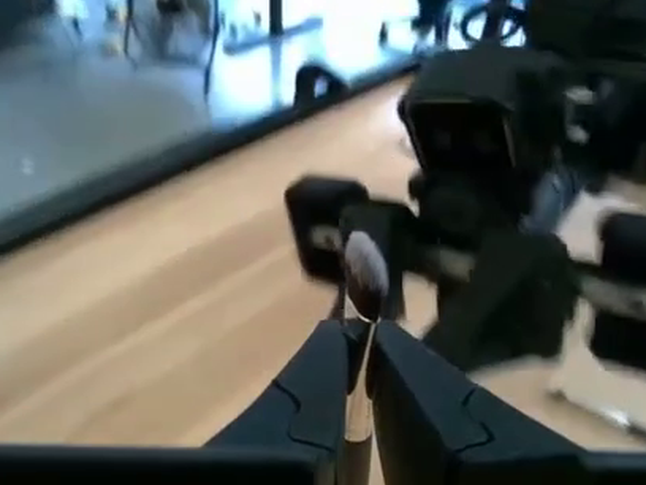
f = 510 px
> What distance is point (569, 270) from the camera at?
0.20 meters.
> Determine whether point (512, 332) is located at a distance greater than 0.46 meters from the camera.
Nope.
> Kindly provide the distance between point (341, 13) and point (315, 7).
0.17 meters.
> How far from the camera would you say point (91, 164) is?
1.95 meters.
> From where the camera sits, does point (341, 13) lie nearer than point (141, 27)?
Nope.
